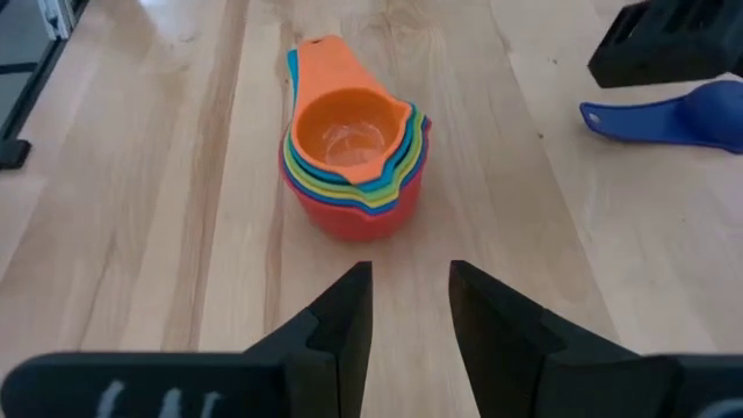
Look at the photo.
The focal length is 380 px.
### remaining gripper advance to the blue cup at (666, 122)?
Looks like 174mm.

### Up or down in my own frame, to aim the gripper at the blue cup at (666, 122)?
Move the gripper up.

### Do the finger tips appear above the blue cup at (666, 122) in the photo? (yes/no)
No.

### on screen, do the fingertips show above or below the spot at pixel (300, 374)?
In the picture, the fingertips are above the spot at pixel (300, 374).

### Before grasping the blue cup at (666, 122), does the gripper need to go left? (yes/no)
No

